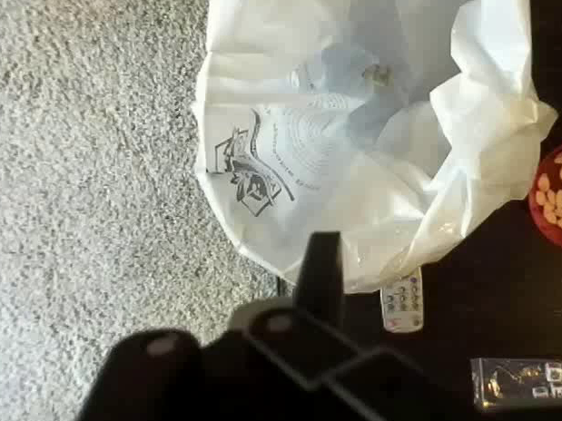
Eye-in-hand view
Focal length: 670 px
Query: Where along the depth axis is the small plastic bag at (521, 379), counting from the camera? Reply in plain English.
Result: The depth of the small plastic bag at (521, 379) is 73.3 cm.
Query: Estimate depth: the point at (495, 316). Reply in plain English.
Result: The camera depth at the point at (495, 316) is 74.2 cm.
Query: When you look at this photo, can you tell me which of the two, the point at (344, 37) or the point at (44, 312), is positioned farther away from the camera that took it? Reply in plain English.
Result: Checking the point at (344, 37) against the point at (44, 312), the farther from the camera turns out to be the point at (44, 312).
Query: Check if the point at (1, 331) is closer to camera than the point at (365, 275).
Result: no
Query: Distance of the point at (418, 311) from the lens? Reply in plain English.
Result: The camera depth at the point at (418, 311) is 76.2 cm.
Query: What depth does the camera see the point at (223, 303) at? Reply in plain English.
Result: The camera sees the point at (223, 303) at a depth of 130.0 cm.
